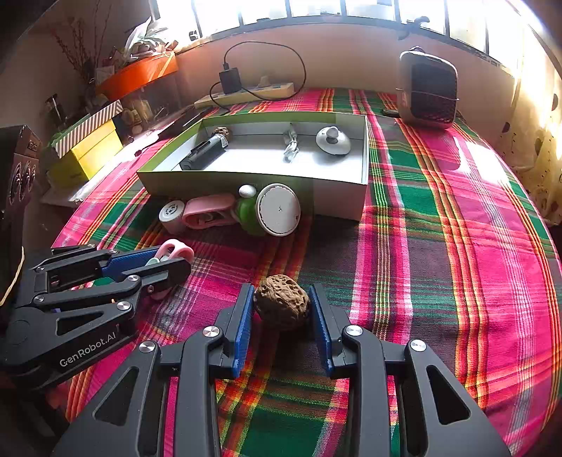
depth from camera for the point at (x=102, y=197)
Answer in a sentence.

It's 10.7 inches away.

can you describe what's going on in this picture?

a two-fingered gripper is reaching over a table with a bright plaid cloth, with a bumpy brown ball near its fingertips. behind that there's a rectangular tray with a few small items in it, and some pink, green and white things in front of it. a black cable, a dark rounded object and some clutter sit further back by the windows.

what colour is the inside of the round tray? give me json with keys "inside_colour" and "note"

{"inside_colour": "white", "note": "the tray is rectangular, not round"}

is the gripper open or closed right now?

open, fingers apart

